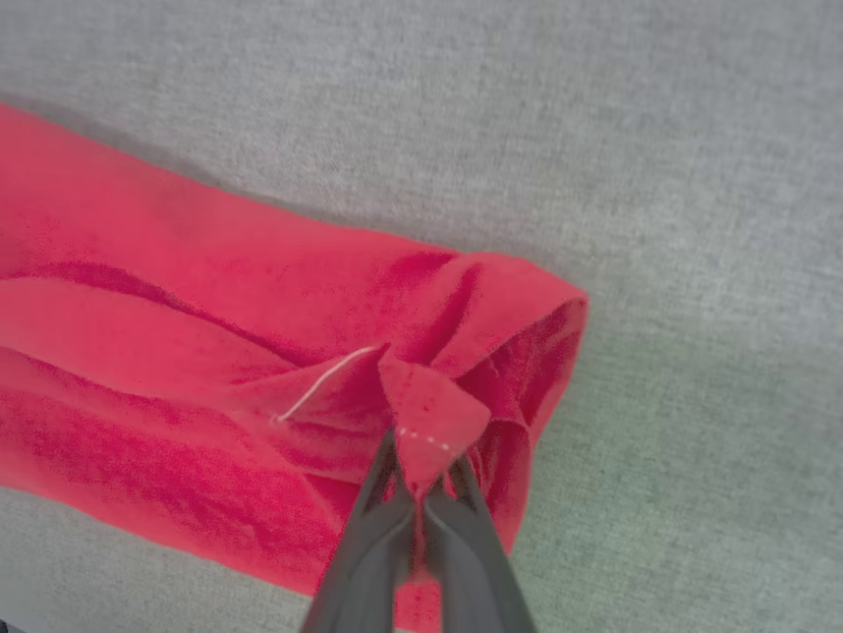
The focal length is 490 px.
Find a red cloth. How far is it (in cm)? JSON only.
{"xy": [69, 320], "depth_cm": 13.3}
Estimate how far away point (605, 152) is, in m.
0.128
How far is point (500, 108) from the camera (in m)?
0.132
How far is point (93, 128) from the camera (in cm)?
15.6
